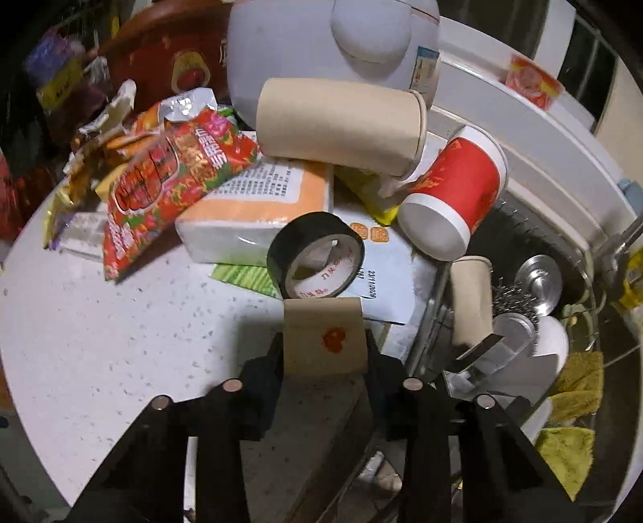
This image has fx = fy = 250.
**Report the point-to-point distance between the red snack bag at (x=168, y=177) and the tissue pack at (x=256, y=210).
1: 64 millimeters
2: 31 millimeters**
1: 64 millimeters

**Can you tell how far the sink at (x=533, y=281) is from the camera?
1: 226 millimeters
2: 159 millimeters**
1: 226 millimeters

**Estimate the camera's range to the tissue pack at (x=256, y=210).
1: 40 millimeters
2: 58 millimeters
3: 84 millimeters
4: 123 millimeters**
4: 123 millimeters

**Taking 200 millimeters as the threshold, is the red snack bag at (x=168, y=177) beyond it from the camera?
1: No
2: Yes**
1: No

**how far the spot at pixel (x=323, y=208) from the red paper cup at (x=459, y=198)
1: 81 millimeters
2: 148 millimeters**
1: 81 millimeters

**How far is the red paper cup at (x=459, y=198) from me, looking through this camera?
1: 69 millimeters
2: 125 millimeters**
2: 125 millimeters

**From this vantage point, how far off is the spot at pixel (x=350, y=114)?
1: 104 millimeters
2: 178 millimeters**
1: 104 millimeters

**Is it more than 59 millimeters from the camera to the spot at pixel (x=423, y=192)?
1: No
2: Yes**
2: Yes

